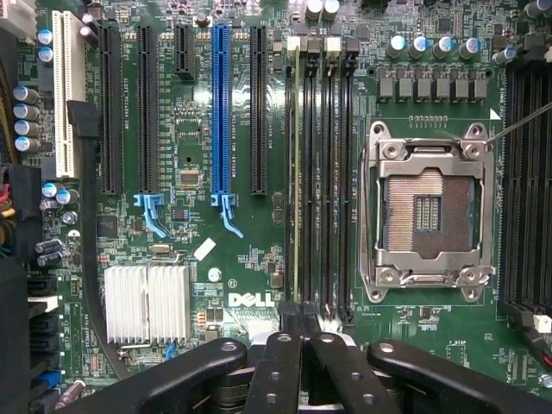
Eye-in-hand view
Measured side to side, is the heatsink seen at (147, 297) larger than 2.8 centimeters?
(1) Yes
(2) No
(1)
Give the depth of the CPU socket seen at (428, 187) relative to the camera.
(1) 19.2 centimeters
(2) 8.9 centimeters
(1)
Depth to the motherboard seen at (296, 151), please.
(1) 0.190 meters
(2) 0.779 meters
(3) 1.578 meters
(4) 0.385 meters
(1)
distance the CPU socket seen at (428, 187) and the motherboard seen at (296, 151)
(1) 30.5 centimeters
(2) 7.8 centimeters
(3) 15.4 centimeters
(2)
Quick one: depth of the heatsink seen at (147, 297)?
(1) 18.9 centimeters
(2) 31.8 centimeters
(1)
